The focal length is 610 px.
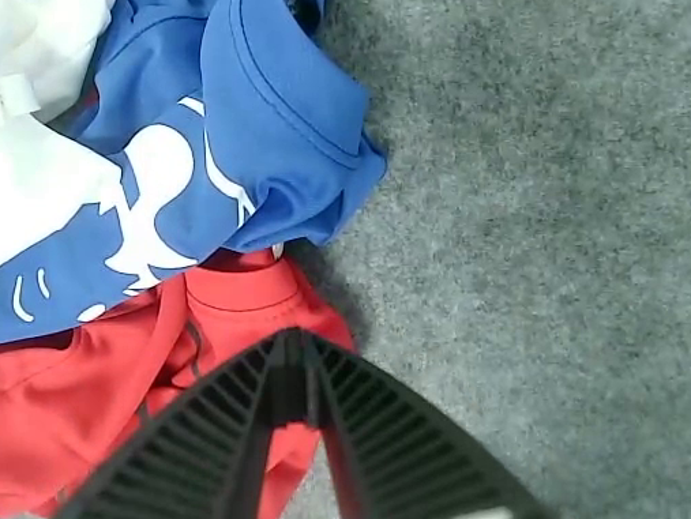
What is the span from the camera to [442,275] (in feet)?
0.866

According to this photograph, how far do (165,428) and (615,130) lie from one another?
22.2 centimetres

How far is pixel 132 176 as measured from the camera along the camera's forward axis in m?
0.224

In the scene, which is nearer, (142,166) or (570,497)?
(142,166)

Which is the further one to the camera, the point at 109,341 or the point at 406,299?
the point at 406,299

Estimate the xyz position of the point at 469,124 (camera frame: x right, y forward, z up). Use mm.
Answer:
(52, 258, 57)

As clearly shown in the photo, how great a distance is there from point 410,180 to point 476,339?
0.074 meters

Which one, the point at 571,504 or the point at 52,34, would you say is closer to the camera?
the point at 52,34

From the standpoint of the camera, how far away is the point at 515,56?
10.01 inches

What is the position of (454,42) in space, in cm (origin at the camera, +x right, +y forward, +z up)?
(4.6, 25.6, 9.1)

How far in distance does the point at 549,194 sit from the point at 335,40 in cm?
11.2

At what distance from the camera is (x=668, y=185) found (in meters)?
0.253

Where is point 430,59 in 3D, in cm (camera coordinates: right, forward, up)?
(3.6, 25.8, 8.5)

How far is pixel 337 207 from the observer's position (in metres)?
0.247

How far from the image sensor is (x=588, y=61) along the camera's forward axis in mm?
252

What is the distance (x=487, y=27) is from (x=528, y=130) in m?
0.046

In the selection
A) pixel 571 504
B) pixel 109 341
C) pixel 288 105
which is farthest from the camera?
pixel 571 504

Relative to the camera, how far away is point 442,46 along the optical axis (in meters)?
0.257

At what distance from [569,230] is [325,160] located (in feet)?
0.380

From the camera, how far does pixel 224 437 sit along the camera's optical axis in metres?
0.097

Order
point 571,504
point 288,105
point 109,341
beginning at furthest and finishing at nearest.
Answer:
point 571,504 → point 109,341 → point 288,105

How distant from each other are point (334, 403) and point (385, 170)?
6.25 inches

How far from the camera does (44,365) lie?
0.231m
